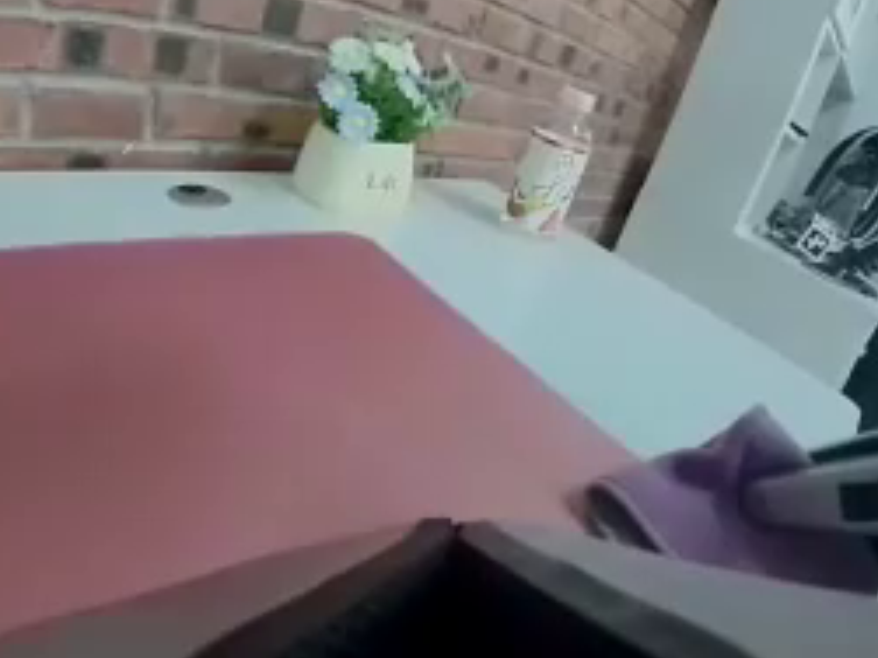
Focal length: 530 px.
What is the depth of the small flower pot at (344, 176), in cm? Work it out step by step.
Actual size ≈ 12.0 cm
Opposite edges: (300, 162), (412, 188)
Apparent size = √((412 - 300)² + (188 - 162)²) = 115 px
Distance from the camera = focal length × actual size / apparent size = 530 × 12.0 / 115 = 55.3 cm
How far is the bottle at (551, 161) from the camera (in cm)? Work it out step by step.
Actual size ≈ 17.1 cm
Opposite edges: (530, 228), (576, 88)
Apparent size = √((576 - 530)² + (228 - 88)²) = 147 px
Distance from the camera = focal length × actual size / apparent size = 530 × 17.1 / 147 = 61.7 cm
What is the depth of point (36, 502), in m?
0.163
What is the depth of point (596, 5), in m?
0.873
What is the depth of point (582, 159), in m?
0.597
